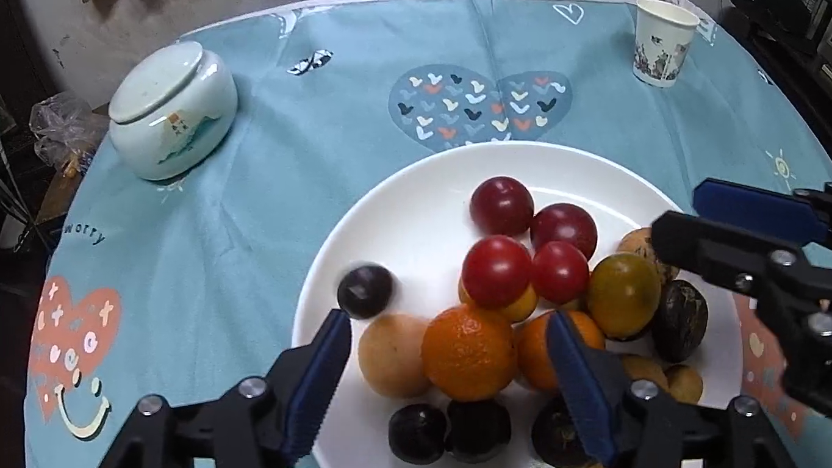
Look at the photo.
Am I right that the tomato seen at (496, 272) is wider than 0.08 m? Return a boolean.
false

depth from camera for the paper cup
[metres]
0.282 m

